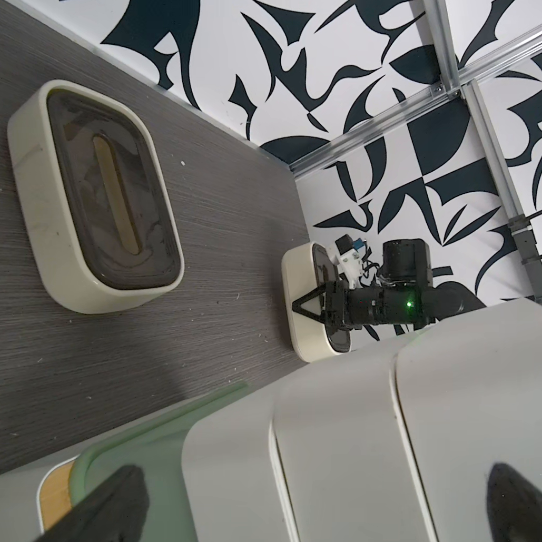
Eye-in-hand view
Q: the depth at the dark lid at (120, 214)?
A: 0.342 metres.
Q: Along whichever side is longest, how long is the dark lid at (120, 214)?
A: 0.183 metres.
